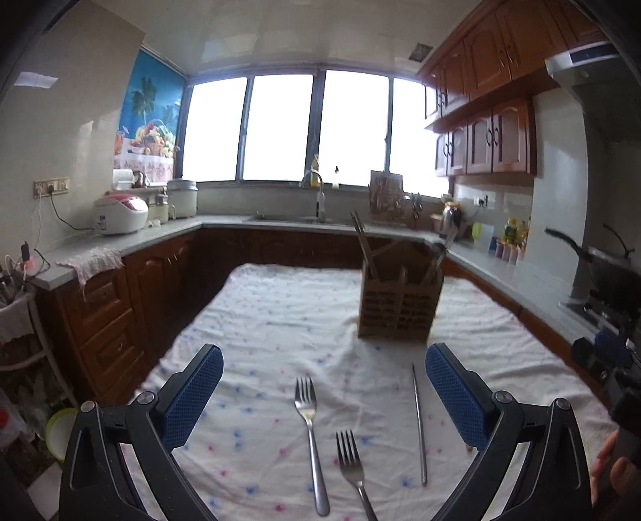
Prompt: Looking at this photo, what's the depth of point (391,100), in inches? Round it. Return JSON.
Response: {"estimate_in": 70}

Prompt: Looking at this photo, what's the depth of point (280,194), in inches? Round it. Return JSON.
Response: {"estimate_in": 76}

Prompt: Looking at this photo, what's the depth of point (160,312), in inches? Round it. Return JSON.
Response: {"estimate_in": 42}

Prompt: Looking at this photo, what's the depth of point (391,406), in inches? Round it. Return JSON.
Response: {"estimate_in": 11}

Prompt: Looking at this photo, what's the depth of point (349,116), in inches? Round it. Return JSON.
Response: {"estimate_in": 73}

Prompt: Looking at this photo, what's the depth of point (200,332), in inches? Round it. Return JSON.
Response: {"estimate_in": 16}

